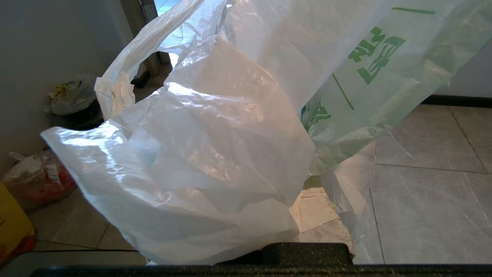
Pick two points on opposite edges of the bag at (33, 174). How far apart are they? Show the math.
Physical span ~ 18.5 cm
Edges: (19, 153), (52, 201)
Span in the image = sqrt((52 - 19)**2 + (201 - 153)**2) = 58 px
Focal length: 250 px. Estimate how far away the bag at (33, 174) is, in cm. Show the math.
Depth = focal length * physical span / span in the image = 250 * 18.5 / 58 = 79.7 cm
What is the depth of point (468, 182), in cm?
83.3
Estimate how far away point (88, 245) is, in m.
0.74
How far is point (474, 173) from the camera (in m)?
0.86
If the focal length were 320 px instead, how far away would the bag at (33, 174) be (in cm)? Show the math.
Depth = focal length * physical span / span in the image = 320 * 18.5 / 58 = 102.1 cm
